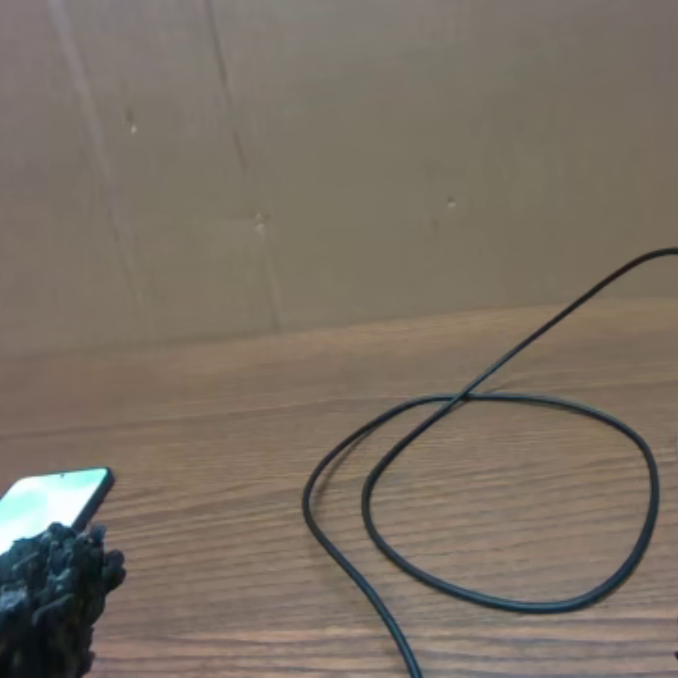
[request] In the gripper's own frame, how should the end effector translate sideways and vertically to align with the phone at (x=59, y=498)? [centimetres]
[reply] 24 centimetres to the left and 21 centimetres down
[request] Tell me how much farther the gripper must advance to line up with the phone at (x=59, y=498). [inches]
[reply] 10 inches
